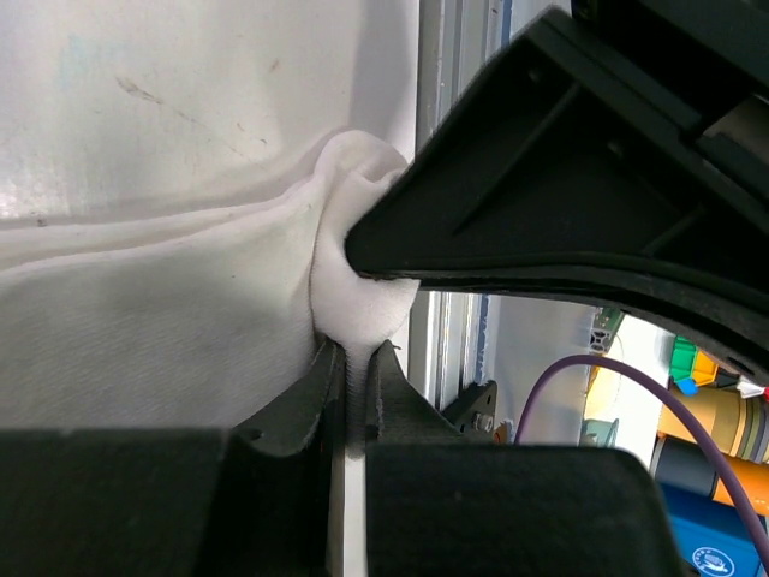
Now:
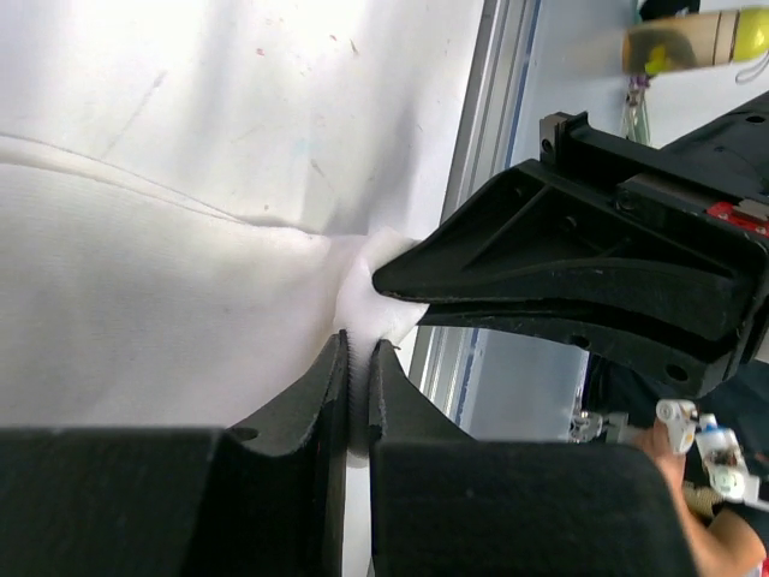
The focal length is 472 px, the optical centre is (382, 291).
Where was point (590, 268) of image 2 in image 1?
moved
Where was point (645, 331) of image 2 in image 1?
moved
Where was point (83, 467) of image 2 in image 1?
on the gripper
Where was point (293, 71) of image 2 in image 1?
out of view
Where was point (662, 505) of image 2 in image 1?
on the gripper
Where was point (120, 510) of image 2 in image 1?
on the gripper
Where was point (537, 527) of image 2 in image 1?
on the gripper
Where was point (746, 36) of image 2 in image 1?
out of view
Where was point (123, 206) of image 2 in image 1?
out of view
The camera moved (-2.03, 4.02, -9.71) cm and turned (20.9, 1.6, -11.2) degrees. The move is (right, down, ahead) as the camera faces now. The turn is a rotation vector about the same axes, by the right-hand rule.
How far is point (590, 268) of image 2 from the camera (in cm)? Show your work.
Same point in image 1: it moved, so can't triangulate
Depth ≈ 15.2 cm
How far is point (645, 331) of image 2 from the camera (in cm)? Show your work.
Same point in image 1: it moved, so can't triangulate
Depth ≈ 15.7 cm
